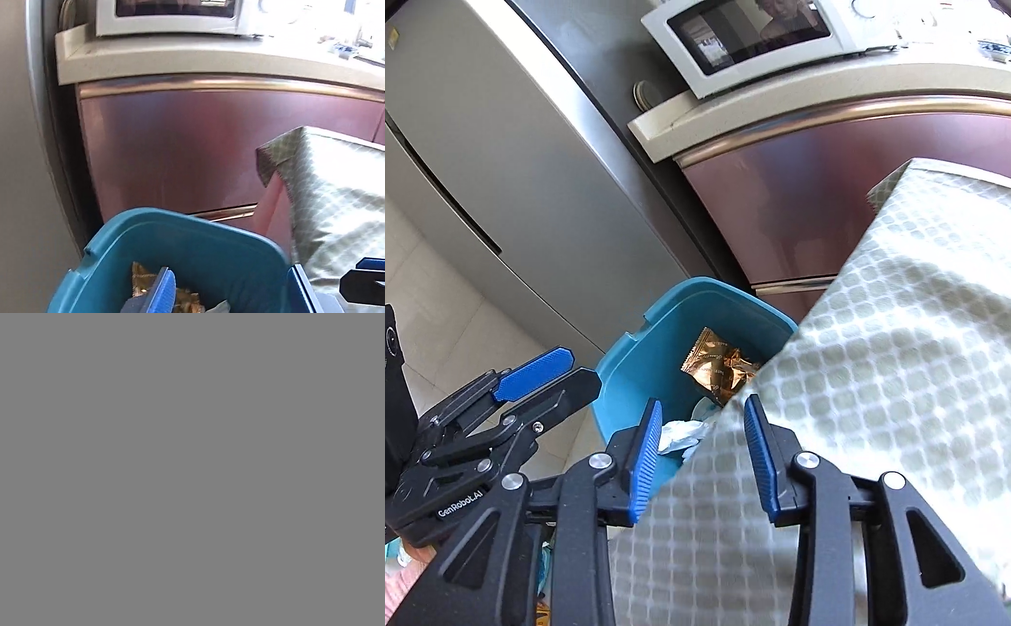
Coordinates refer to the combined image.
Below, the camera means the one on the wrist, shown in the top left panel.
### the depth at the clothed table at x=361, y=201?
Depth: 24.0 centimetres.

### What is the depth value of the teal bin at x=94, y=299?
About 23.5 centimetres from the camera.

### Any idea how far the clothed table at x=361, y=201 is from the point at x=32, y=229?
Best guess: 50.5 centimetres.

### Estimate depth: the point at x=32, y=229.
Close to 42.0 centimetres.

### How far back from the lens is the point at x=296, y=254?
Looks like 22.0 centimetres.

